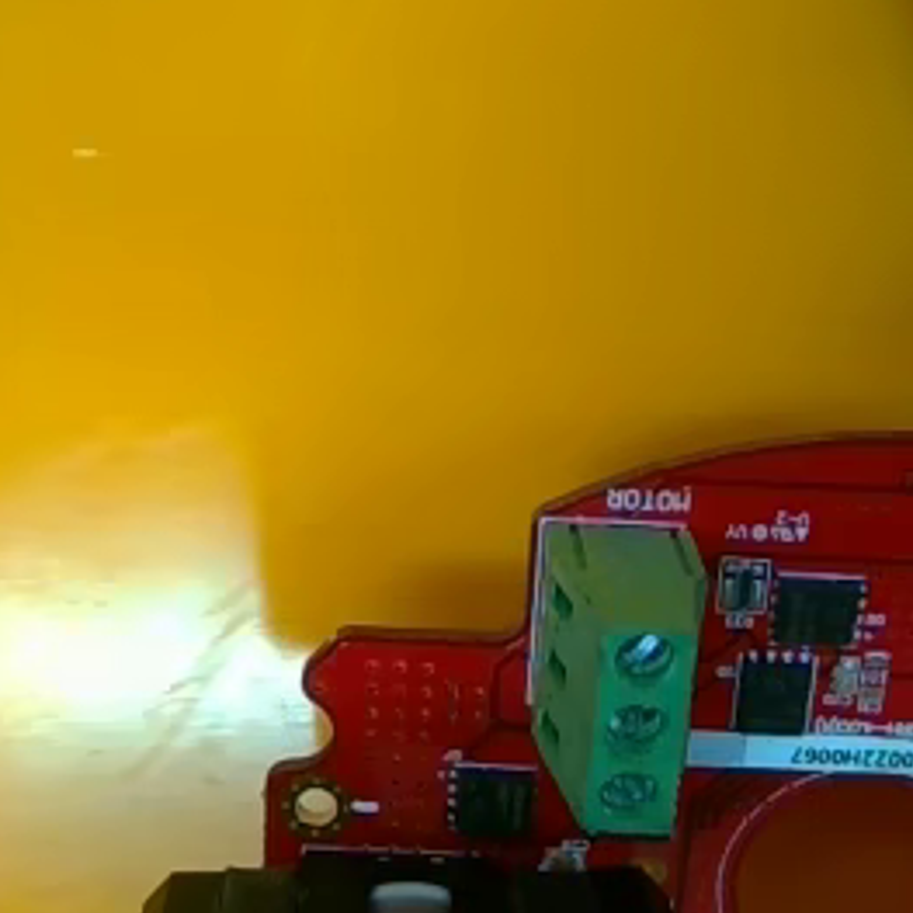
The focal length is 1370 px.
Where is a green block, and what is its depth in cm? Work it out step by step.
Position in the image: (619, 637)
Edges: (601, 835), (627, 527)
Span in pixels = √((627 − 601)² + (835 − 527)²) = 309 px
Real span ≈ 2.2 cm
Depth = focal length × real span / span in pixels = 1370 × 2.2 / 309 = 9.8 cm
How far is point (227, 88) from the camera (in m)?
0.101
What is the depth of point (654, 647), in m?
0.093
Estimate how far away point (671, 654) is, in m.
0.093
